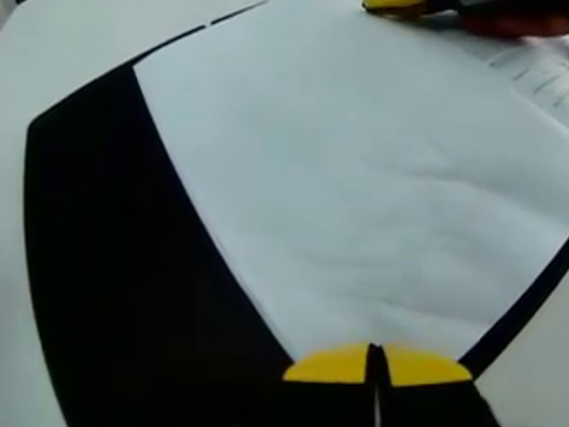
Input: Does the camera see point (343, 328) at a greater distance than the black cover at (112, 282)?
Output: No
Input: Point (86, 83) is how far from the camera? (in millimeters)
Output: Approximately 269 millimeters
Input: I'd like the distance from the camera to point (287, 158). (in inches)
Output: Approximately 7.1 inches
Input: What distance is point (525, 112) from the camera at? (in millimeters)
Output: Approximately 167 millimeters
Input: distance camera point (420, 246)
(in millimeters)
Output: Approximately 140 millimeters
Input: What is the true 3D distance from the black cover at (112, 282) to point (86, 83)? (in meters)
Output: Approximately 0.201 meters
